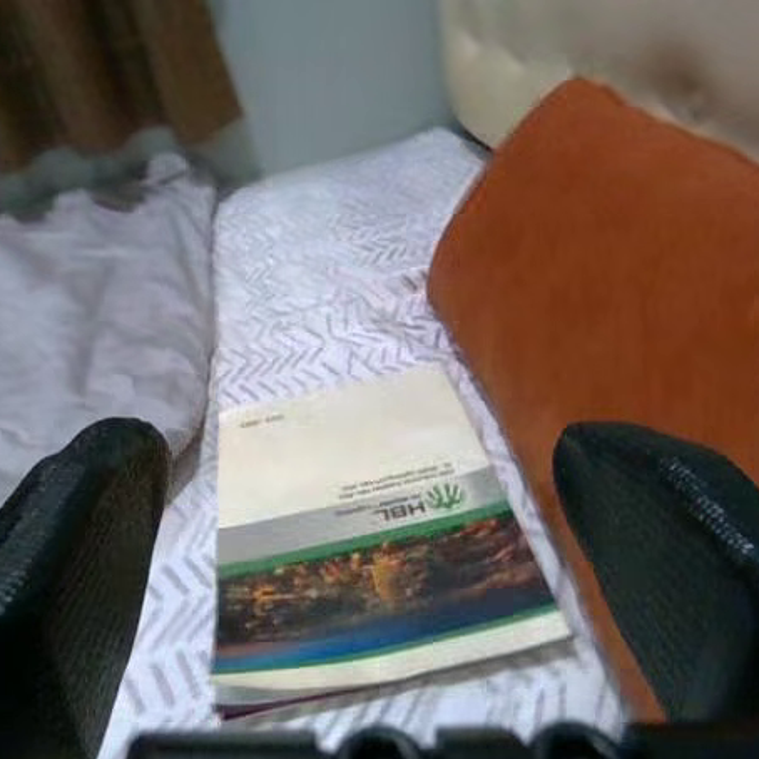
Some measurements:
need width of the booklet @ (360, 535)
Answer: 20.0 centimeters
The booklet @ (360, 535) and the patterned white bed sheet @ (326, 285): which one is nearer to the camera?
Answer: The closer one is the booklet.
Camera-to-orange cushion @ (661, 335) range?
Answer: The camera is 32.7 centimeters from the orange cushion @ (661, 335).
